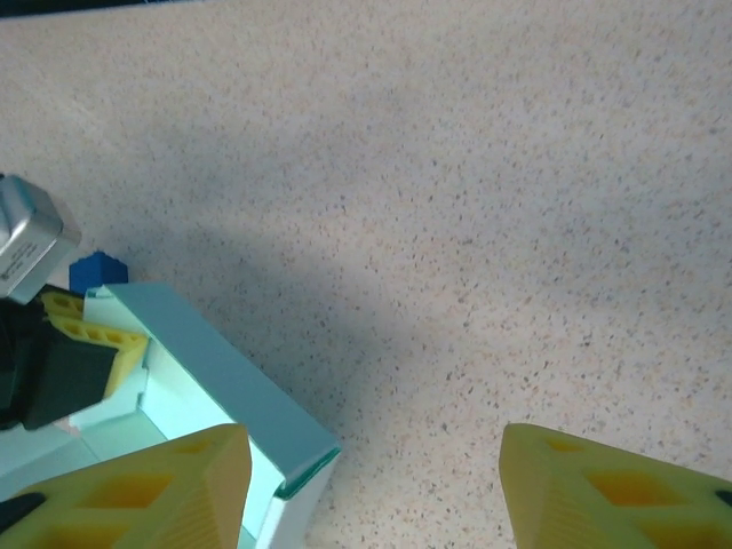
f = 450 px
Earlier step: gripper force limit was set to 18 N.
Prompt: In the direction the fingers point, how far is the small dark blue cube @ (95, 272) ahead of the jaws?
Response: 10.3 in

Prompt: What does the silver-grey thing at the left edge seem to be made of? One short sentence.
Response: It looks like metal.

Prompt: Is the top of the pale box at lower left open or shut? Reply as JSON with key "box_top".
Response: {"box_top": "open"}

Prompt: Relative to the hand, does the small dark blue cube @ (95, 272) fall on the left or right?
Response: Left

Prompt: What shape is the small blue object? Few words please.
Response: Cube or block shaped

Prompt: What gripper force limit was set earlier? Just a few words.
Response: 18 N

